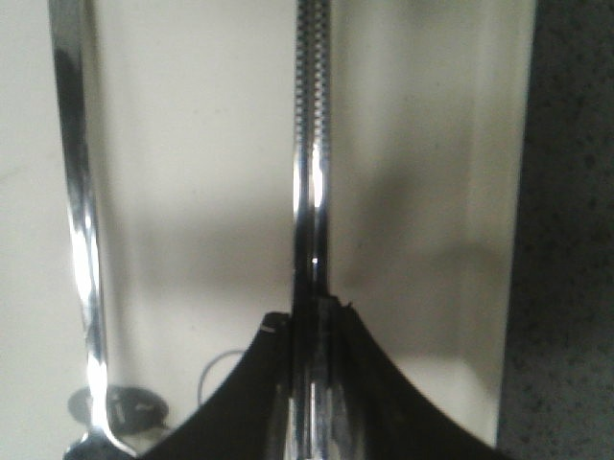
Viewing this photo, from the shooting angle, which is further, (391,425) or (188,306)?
(188,306)

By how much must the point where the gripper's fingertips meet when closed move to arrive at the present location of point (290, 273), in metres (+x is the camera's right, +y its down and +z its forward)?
(-0.007, -0.016, 0.019)

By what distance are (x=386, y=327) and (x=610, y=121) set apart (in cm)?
8.1

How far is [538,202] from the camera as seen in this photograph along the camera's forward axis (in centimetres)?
13.0

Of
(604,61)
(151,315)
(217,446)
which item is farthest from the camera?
(151,315)

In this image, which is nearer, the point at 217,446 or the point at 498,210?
the point at 217,446

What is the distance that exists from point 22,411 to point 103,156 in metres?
0.089

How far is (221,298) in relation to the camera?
140 mm

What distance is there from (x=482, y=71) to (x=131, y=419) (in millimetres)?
145

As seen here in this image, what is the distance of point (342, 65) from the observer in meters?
0.123

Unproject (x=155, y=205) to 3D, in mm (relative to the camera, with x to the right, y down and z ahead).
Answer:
(-42, -4, 134)

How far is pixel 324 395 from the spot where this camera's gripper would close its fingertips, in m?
0.013

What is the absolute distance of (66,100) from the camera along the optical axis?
5.01 inches

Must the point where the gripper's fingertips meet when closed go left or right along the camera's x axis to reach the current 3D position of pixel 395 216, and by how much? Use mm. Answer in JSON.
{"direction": "right", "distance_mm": 22}

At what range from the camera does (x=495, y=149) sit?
0.408 feet

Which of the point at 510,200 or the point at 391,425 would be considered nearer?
the point at 391,425

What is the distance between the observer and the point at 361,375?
0.083 metres

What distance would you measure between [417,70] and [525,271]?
0.064 m

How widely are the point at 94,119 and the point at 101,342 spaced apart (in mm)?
67

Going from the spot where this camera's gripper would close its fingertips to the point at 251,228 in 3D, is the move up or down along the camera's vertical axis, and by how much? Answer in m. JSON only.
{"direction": "up", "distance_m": 0.029}

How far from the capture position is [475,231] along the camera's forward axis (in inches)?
5.13

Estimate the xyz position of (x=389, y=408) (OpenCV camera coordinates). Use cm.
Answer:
(1.3, 2.9, 7.3)

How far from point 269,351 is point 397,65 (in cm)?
7.8

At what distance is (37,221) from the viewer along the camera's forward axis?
137mm

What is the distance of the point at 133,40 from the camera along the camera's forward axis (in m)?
0.124

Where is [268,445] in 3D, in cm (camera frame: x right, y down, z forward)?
(-0.5, 3.1, 6.6)

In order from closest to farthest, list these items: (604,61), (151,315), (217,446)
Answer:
1. (217,446)
2. (604,61)
3. (151,315)
